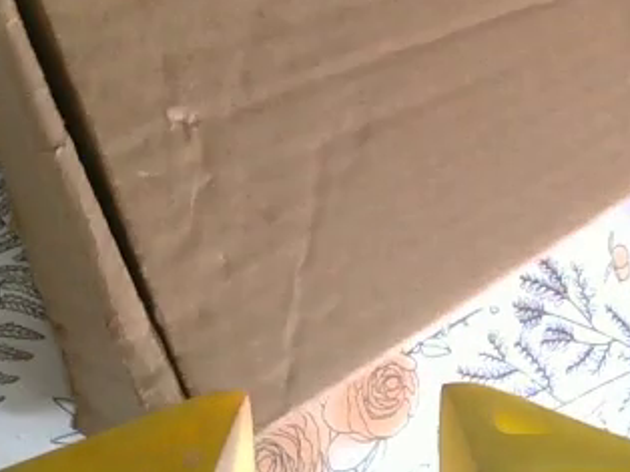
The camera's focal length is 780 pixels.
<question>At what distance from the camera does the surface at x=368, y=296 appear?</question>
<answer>161 millimeters</answer>
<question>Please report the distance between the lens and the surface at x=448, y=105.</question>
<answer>175 millimeters</answer>
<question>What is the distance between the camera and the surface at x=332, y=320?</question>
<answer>157 millimeters</answer>
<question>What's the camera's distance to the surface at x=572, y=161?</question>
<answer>197 millimeters</answer>
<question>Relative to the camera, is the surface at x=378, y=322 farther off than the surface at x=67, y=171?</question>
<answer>Yes</answer>
